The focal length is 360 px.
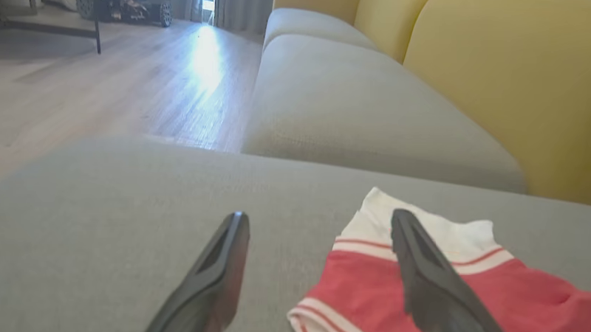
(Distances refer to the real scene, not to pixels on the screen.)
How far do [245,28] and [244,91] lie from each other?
6.348 ft

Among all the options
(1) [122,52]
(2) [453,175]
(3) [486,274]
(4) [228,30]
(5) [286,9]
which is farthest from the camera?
(4) [228,30]

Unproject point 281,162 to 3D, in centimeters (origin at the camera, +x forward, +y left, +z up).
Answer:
(46.1, 1.7, 0.4)

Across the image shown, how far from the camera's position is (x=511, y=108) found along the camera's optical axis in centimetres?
82.8

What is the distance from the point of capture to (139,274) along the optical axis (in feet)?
0.84

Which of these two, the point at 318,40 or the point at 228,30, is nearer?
the point at 318,40

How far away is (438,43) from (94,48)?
6.109ft

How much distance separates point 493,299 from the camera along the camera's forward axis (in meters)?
0.26

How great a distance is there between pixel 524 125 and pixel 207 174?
2.350ft

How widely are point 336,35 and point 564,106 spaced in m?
1.31

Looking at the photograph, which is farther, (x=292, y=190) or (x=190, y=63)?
(x=190, y=63)

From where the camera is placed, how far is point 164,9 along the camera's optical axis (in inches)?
120.65

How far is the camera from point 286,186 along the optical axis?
396mm

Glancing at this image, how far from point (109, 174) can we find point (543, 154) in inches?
30.32

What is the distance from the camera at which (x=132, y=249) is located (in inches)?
10.93

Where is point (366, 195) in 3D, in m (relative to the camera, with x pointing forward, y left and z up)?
(0.403, -0.080, -0.033)

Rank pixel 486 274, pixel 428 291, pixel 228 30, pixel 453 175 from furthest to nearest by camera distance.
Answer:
pixel 228 30 > pixel 453 175 > pixel 486 274 > pixel 428 291

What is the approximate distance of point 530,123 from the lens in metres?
0.76

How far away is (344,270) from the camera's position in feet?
0.90

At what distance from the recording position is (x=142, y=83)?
174.8 cm

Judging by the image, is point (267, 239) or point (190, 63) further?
point (190, 63)

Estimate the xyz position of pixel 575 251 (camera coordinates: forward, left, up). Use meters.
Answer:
(0.353, -0.295, -0.090)

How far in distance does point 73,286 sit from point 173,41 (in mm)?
2695
